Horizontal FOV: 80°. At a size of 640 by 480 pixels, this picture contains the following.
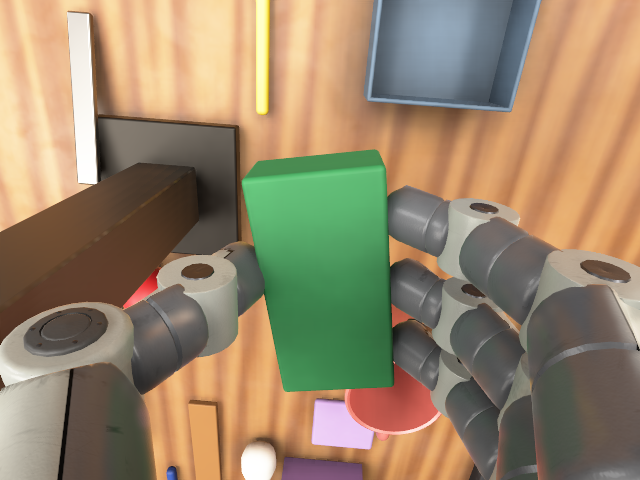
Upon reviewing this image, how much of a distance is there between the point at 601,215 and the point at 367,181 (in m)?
0.31

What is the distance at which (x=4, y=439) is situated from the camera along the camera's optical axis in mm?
70

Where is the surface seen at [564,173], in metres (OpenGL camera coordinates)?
(0.208, 0.056, -0.325)

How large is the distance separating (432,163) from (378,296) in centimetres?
21.2

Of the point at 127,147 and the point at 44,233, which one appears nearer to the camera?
the point at 44,233

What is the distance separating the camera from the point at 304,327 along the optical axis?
0.513 ft

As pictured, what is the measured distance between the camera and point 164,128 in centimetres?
31.1

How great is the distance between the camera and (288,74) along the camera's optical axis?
0.994 feet

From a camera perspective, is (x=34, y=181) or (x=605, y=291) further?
(x=34, y=181)

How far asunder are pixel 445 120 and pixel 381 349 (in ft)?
0.73

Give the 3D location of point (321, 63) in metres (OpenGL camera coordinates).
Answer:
(0.001, 0.138, -0.298)

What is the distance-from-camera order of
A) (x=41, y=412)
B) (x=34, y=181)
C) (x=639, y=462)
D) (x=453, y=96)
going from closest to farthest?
(x=639, y=462) → (x=41, y=412) → (x=453, y=96) → (x=34, y=181)

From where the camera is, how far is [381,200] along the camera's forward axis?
13.2 centimetres

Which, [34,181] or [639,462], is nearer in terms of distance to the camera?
[639,462]

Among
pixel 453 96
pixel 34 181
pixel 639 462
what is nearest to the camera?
pixel 639 462

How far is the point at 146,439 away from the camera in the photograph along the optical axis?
0.265 feet

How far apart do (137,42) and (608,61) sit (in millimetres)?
360

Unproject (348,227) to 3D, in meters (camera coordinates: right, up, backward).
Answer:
(0.010, 0.004, -0.137)

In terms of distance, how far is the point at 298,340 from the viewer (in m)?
0.16

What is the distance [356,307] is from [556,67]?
0.27 m

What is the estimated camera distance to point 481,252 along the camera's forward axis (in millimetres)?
108

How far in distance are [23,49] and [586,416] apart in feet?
1.35

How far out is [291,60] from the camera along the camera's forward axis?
0.30 m
